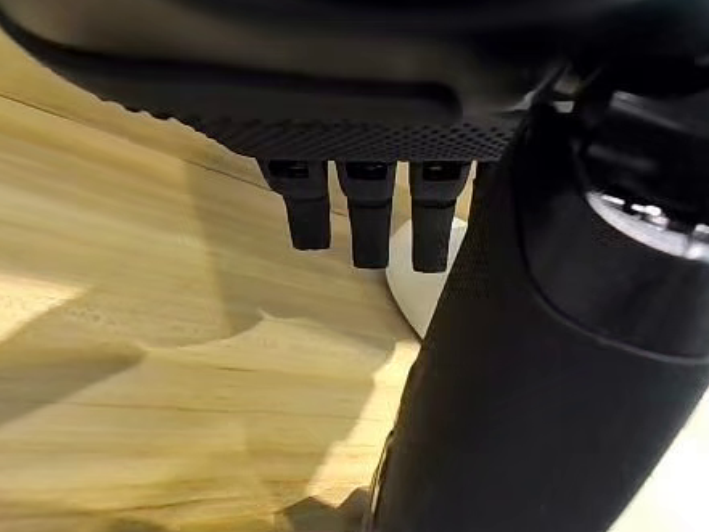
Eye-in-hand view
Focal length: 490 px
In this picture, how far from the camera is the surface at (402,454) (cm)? ~8.2 centimetres
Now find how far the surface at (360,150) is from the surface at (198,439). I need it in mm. ~94 millimetres
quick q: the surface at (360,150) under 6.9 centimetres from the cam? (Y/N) N
